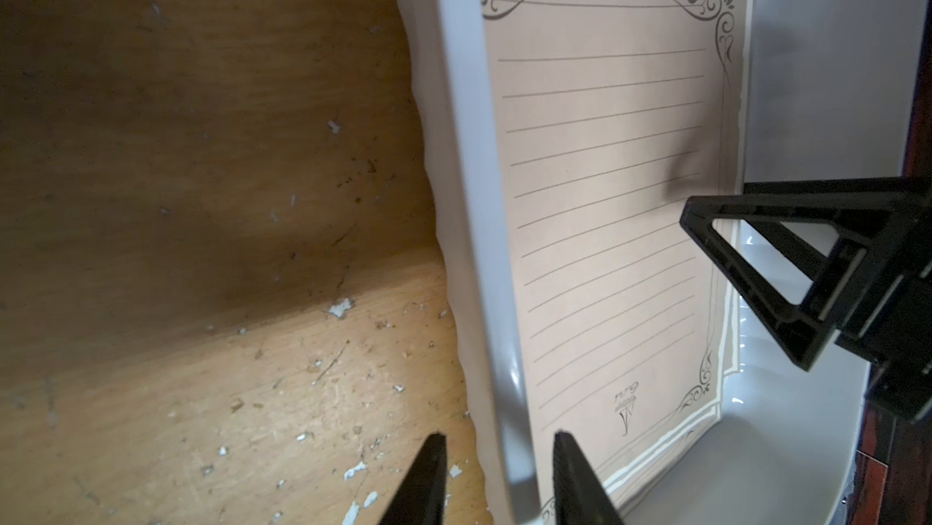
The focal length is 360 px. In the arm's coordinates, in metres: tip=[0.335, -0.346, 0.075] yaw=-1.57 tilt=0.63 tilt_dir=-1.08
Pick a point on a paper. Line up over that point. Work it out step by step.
Paper: pixel (619, 52)
Where the gripper would land: (493, 449)
Gap right in the image: about 0.094 m
Gap up in the image: about 0.114 m
Image right, in the arm's axes = (cos(yaw), sin(yaw)) = (cos(-1.57), sin(-1.57)) = (0.001, -1.000)
Image up, in the arm's axes = (-sin(yaw), cos(yaw)) = (1.000, 0.001)
Move = gap right * image right + gap up * image up = 0.094 * (0.001, -1.000) + 0.114 * (1.000, 0.001) = (0.114, -0.094) m
New position = tip + move = (0.335, -0.346) + (0.114, -0.094) = (0.449, -0.440) m
Length of the move = sqrt(0.114^2 + (-0.094)^2) = 0.148 m
Already lined up (within 0.02 m)? 0.148 >= 0.02, so no
